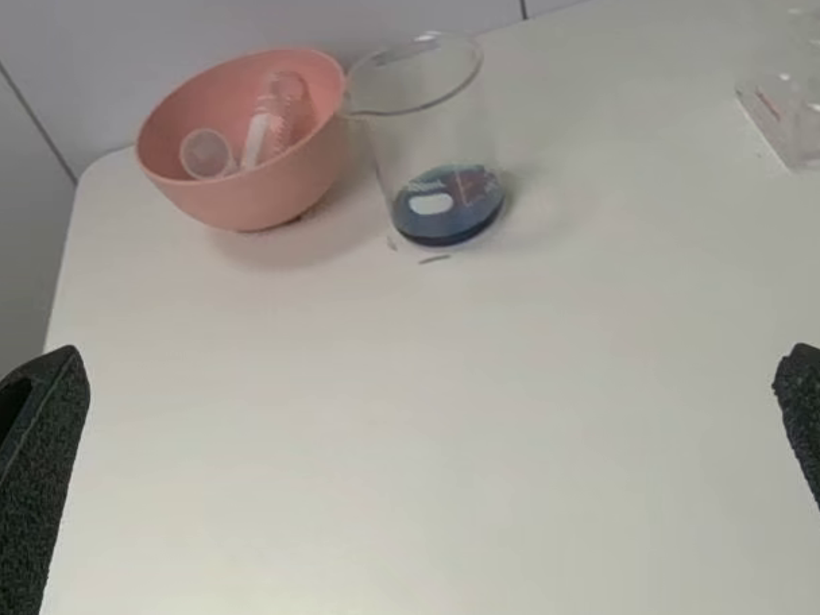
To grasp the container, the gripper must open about 7.4 centimeters.
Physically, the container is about 13.2 centimeters in length.
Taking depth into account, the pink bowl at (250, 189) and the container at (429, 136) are 11.5 centimeters apart.
